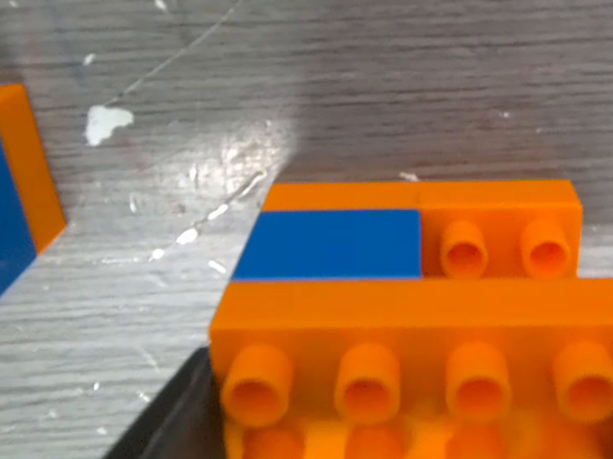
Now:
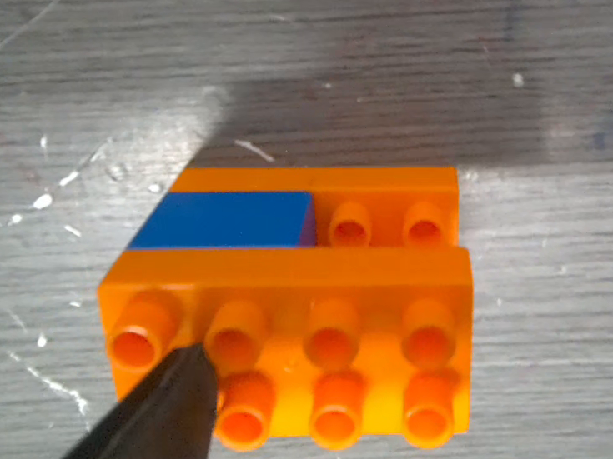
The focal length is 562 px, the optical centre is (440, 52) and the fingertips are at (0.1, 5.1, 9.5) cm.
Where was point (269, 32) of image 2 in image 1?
[448, 57]
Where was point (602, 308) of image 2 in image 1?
out of view
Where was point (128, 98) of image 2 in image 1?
[288, 127]
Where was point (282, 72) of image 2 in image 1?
[458, 100]
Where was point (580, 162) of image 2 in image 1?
out of view
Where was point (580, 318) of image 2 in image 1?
out of view
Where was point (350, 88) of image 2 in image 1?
[530, 118]
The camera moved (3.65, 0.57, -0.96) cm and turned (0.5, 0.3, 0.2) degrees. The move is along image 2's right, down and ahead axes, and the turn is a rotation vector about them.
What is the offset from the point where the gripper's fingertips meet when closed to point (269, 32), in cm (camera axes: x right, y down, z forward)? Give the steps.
Same point in image 1: (448, 57)
Lens distortion: small
Without the rotation = (448, 57) rotated by (-0.5, -0.3, -0.2) degrees = (445, 62)
Shift in x = 445 - 269 = 176 px
Pixels from centre = 445 - 440 = 5 px
Depth = (focal length × move right - pixels from centre × move ahead) / shift = (562 × 3.65 - 5 × (-0.96)) / 176 = (2051.3 - (-4.8)) / 176 = 2056.1 / 176 = 11.7 cm
Right of the camera = (x - centre x) × depth / focal length = (269 - 440) × 11.7 / 562 = -3.6 cm
Down from the camera = (y - centre y) × depth / focal length = (32 - 52) × 11.7 / 562 = -0.4 cm
Offset = (right, down, depth) - fingertips = (-3.6, -0.4, 11.7) - (0.1, 5.1, 9.5) = (-3.7, -5.5, 2.2) cm
Between the fingers? no
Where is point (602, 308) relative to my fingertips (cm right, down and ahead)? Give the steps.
Same point in image 1: out of view, so can't triangulate
Estimated depth ≈ 13.7 cm
Right of the camera ≈ 4.0 cm
Down from the camera ≈ 5.8 cm
Offset = (right, down, depth) - fingertips = (4.0, 5.8, 13.7) - (0.1, 5.1, 9.5) = (3.9, 0.7, 4.2) cm
Between the fingers? no
